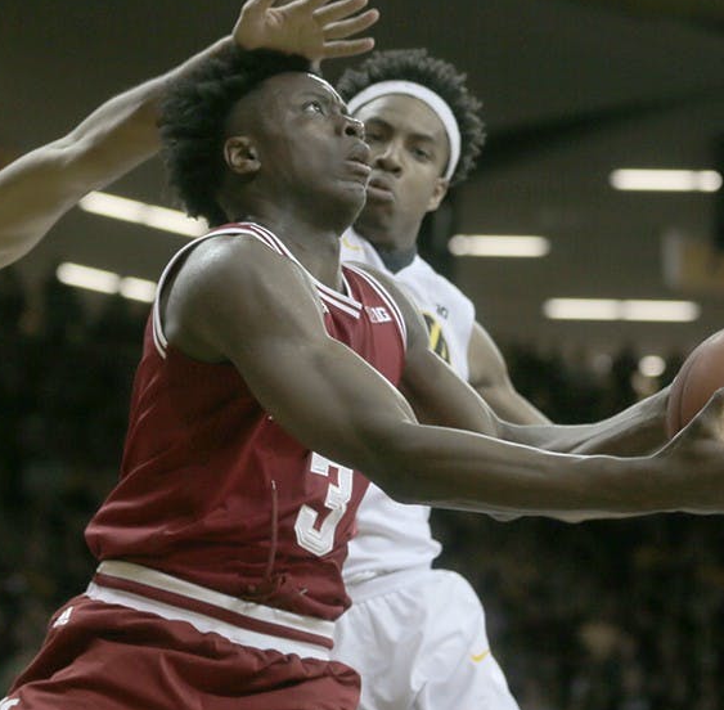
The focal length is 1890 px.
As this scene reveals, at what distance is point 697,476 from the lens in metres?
2.61

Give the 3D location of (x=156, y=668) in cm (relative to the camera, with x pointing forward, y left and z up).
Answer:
(311, 34, -52)

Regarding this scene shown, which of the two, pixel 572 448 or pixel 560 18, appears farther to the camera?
pixel 560 18

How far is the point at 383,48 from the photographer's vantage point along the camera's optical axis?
12.6m

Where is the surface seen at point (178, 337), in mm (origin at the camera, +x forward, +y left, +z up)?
(3173, 310, 29)

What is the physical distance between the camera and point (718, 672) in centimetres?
1550

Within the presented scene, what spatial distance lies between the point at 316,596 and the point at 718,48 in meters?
10.5

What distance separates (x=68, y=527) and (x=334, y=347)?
1204 cm

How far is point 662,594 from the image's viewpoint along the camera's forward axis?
53.5ft

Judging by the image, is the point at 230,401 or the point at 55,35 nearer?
the point at 230,401

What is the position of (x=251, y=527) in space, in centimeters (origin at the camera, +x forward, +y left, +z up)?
(320, 19, -29)

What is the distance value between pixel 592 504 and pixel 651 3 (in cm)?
933

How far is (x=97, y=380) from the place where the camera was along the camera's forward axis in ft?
52.9

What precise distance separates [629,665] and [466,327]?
10.4m

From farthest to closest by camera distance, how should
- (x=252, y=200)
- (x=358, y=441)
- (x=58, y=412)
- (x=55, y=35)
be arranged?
(x=58, y=412) > (x=55, y=35) > (x=252, y=200) > (x=358, y=441)

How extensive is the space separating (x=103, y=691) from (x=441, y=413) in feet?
2.93

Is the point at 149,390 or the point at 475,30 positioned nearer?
the point at 149,390

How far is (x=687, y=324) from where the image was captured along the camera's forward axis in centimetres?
1865

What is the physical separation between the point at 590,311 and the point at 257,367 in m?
16.2

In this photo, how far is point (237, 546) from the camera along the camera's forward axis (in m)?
3.20

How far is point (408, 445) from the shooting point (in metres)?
2.85

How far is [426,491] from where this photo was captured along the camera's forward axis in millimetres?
2838

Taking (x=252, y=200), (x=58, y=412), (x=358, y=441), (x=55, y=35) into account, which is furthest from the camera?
(x=58, y=412)
